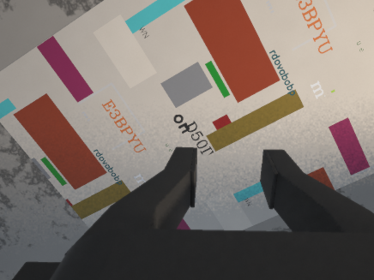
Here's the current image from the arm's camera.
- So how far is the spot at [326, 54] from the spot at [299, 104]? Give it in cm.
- 3.9 centimeters
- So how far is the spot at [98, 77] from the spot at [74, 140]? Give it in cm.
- 5.7 centimeters
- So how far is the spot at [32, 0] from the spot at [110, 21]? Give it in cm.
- 5.3 centimeters
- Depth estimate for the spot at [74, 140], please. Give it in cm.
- 21.7 centimeters
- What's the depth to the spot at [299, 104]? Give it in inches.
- 7.2 inches
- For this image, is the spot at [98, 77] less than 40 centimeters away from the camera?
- yes
